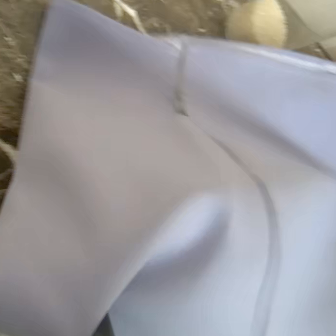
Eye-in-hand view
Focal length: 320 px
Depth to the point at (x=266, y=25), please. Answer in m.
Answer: 0.382 m
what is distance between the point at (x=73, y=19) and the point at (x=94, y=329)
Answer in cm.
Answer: 22.7 cm
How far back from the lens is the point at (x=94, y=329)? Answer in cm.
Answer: 8.0 cm
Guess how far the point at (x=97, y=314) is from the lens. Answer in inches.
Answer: 3.3 in
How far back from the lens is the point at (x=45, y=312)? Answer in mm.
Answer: 81 mm
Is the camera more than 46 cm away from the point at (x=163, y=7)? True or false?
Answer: False
